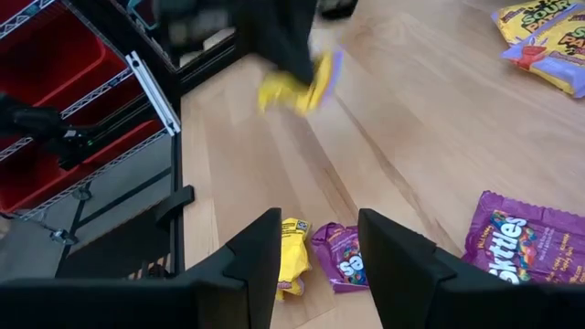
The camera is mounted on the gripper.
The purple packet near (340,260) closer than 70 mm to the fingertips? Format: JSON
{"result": false}

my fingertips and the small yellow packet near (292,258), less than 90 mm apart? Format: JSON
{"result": false}

